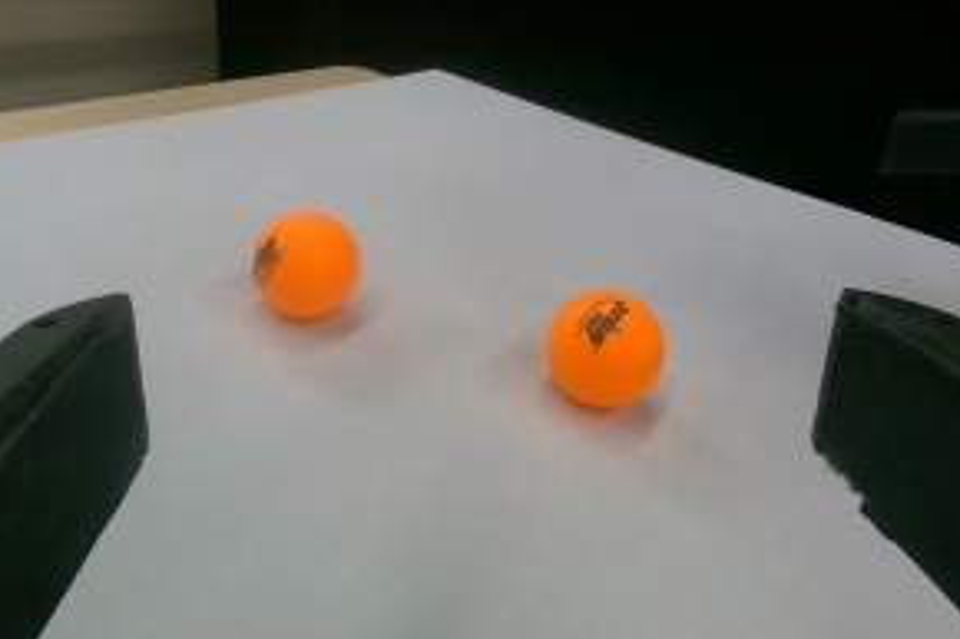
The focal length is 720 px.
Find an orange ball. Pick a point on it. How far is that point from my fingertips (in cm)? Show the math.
Where the fingertips would meet: pixel (473, 315), depth ≈ 11.2 cm
Orange ball: pixel (604, 342), depth ≈ 22.8 cm
Ahead = object depth - fingertip depth = 22.8 - 11.2 = 11.6 cm
Right of the fingertips ≈ 5.3 cm
Down from the fingertips ≈ 1.5 cm
Total distance = √(ahead² + right² + down²) = √(11.6² + 5.3² + 1.5²) = 12.8 cm
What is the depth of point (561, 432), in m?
0.24
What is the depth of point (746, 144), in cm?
83.5
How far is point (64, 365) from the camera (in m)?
0.07
